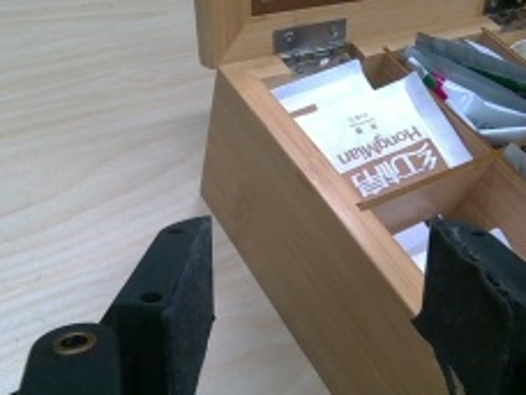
distance camera the hinge at [307, 45]
[A] 944 mm
[B] 99 mm
[C] 210 mm
[D] 446 mm
[C]
Would you mind estimating how wide the hinge at [307, 45] is?
19 mm
